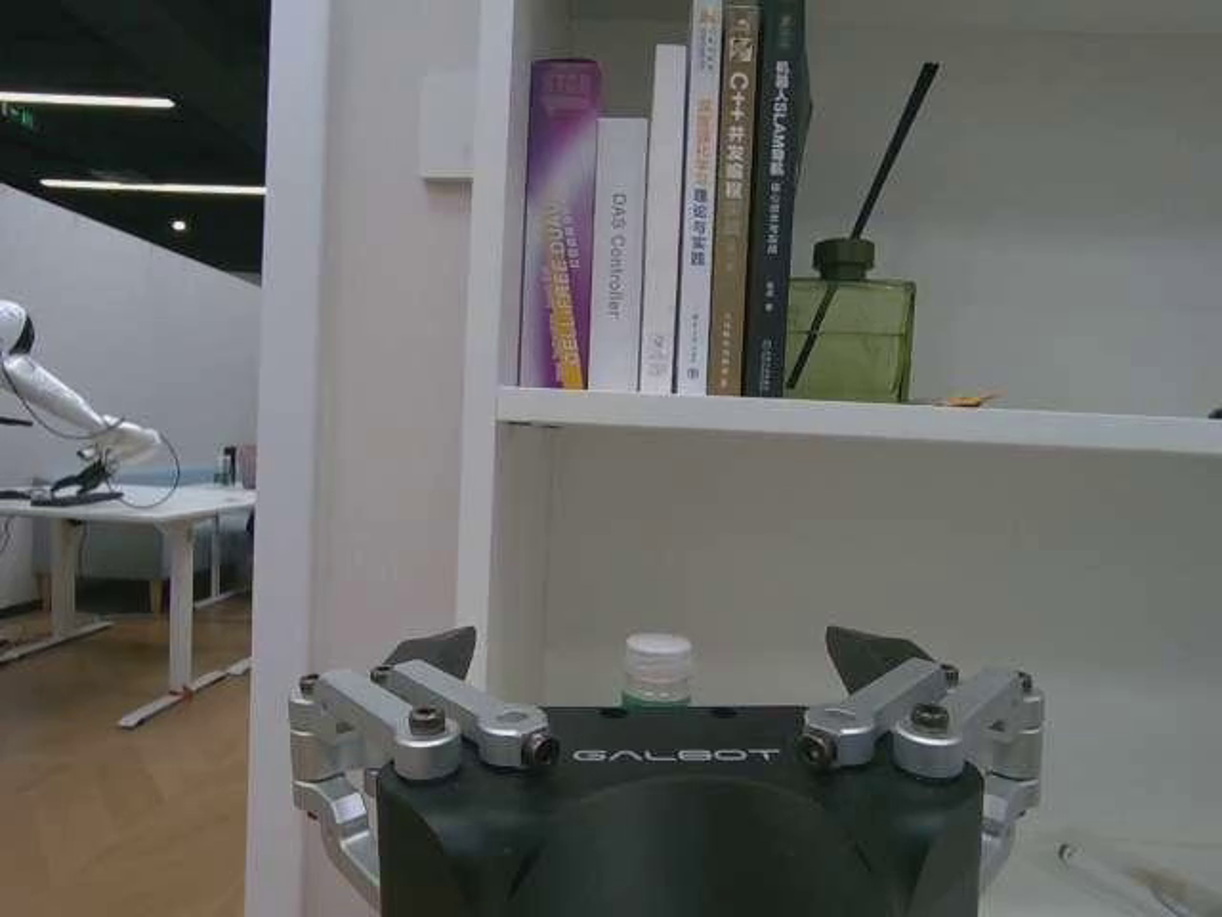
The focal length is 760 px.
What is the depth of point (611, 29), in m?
0.623
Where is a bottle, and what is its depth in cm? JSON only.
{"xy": [659, 667], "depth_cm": 42.4}
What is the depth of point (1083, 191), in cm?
61.0
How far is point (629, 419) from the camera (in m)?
0.411
